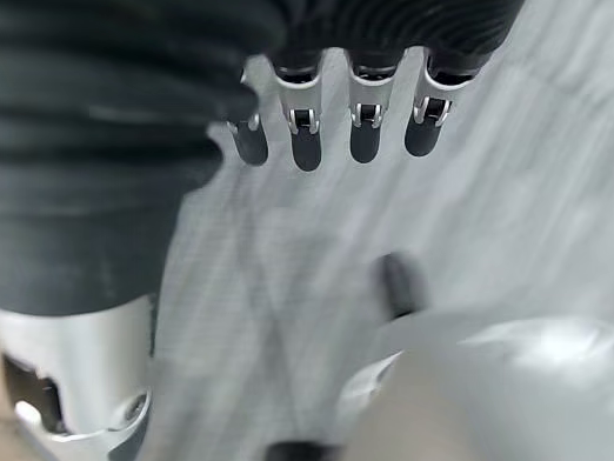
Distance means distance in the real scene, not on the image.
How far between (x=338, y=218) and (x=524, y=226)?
0.969 ft

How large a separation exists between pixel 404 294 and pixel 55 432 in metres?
0.592

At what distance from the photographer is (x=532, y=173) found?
2.005 feet

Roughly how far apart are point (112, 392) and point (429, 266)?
60.2 centimetres

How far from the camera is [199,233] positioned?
0.640 m

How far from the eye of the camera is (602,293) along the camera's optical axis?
1.952 feet

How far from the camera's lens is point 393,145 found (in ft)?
2.057

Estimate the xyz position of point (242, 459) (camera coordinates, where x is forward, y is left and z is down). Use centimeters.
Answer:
(61.7, 10.9, 38.8)

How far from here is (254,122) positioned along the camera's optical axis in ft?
0.432

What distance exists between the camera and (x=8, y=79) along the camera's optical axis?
0.037 m

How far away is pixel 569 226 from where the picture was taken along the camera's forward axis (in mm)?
604

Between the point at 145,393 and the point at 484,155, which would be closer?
the point at 145,393

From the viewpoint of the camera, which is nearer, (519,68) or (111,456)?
(111,456)

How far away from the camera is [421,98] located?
0.454 feet

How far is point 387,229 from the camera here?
621 mm

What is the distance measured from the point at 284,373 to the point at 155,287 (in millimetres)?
608

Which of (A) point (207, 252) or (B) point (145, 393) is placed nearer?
(B) point (145, 393)

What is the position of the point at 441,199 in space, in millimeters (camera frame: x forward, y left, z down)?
(618, -220, -50)

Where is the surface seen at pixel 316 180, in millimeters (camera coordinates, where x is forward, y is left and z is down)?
(633, -17, -84)

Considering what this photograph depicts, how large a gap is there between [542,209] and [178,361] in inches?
25.68

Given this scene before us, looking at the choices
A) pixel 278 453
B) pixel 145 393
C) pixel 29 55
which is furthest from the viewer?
pixel 278 453

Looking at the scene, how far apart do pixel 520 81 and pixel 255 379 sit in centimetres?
65.4

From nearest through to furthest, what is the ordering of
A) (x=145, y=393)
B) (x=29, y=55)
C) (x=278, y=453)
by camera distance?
(x=29, y=55) → (x=145, y=393) → (x=278, y=453)
